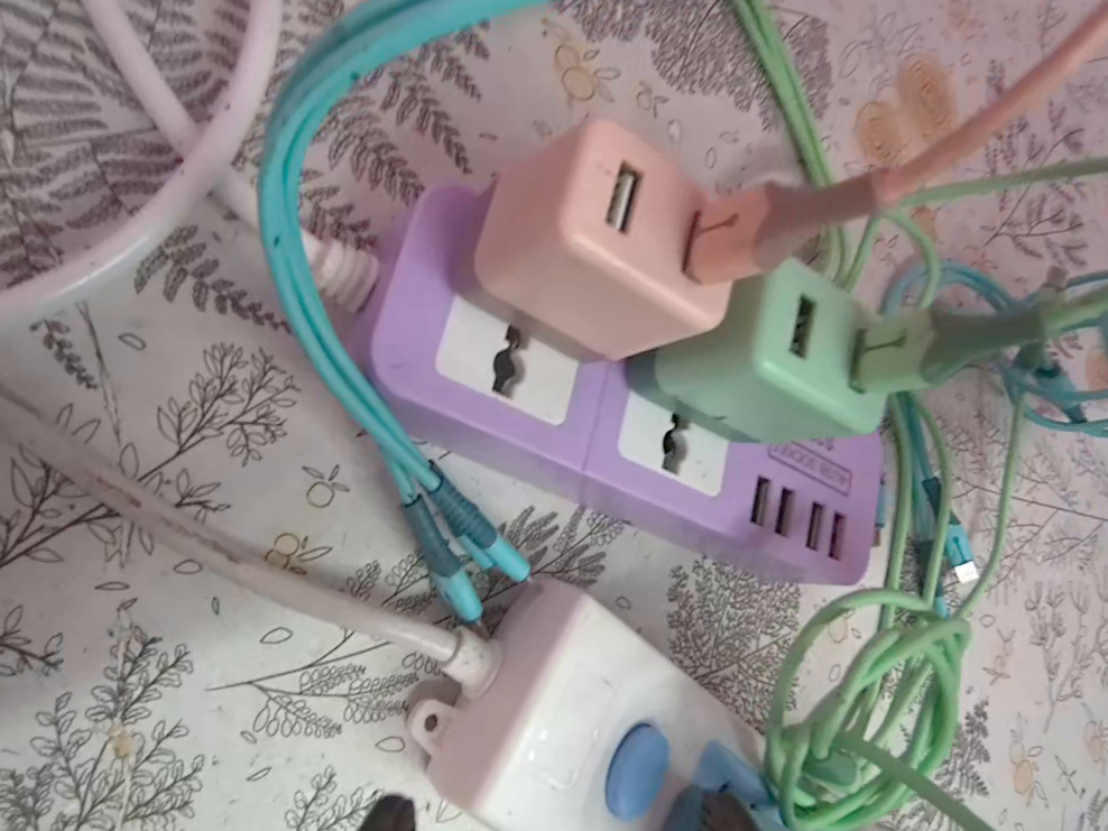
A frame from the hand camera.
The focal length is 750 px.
**Viewed from the camera, which direction does the purple power strip move if it trades places with the plug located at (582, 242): left or right?**
left

**Which direction, left or right as seen by the camera, moves the purple power strip horizontally farther from the plug?**
right

**By the rule that equal-sized things look smaller with distance, which of two equal-sized objects at these positions would seem largest, the purple power strip or the plug?**
the plug

**Which would a tape measure from the camera show a smaller reading for, the plug or the purple power strip?**
the plug

**Working up from the photo's lower edge, would the purple power strip be met sooner than the plug?**
yes

**If objects in the photo were listed from top to bottom, which of the purple power strip or the plug would come later?**
the purple power strip

